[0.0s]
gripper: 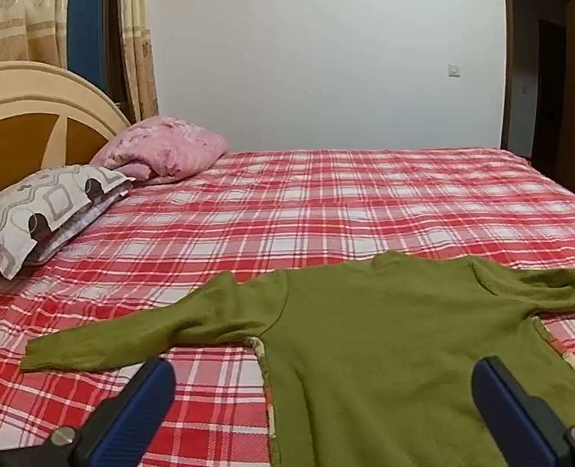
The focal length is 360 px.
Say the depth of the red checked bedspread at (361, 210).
0.87 m

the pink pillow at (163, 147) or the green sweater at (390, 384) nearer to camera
The green sweater

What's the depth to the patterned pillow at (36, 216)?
0.65 m

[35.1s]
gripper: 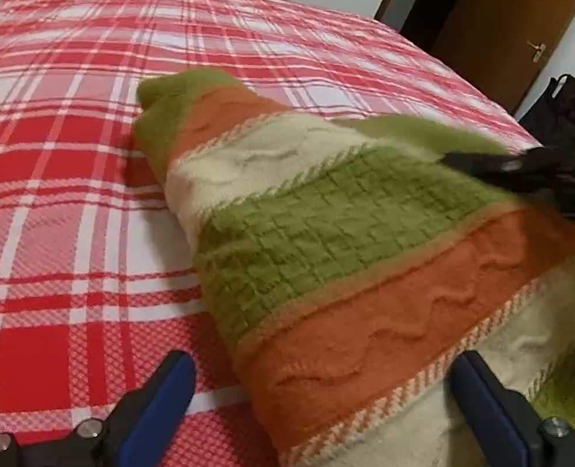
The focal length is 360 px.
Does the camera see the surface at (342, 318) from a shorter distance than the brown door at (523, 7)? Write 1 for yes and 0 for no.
1

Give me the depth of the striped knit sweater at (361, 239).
0.12 m

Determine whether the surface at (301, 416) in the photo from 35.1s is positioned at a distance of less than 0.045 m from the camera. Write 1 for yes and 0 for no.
0

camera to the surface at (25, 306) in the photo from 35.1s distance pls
0.11 m

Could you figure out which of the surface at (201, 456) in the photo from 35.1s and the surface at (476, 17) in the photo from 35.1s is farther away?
The surface at (476, 17) in the photo from 35.1s

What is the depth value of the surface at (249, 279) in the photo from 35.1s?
0.11 m

